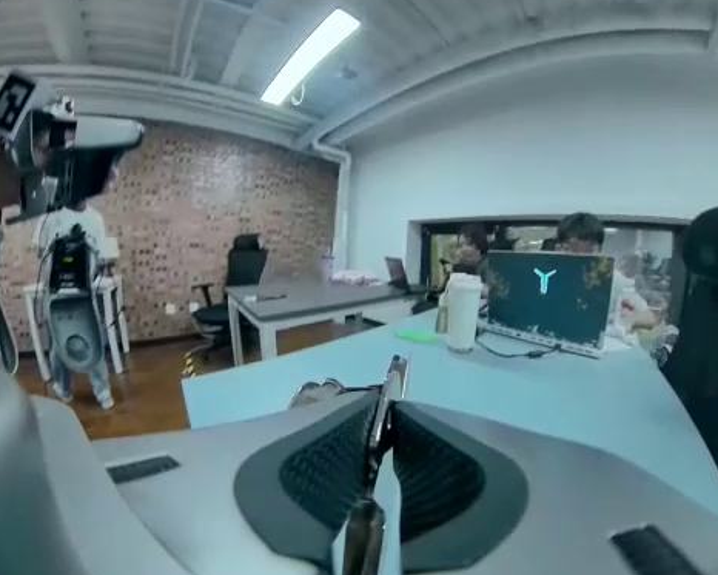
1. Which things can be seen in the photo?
Laptops, tables, an office chair, a white bottle, people, a gripper
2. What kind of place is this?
An office or lab room with a brick wall
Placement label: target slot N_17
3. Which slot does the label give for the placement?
N_17
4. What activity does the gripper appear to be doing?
Gripping a thin, shiny metal object
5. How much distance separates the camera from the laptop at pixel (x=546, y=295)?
0.52 m.
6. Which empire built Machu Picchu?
The Inca Empire built Machu Picchu in the 15th century.
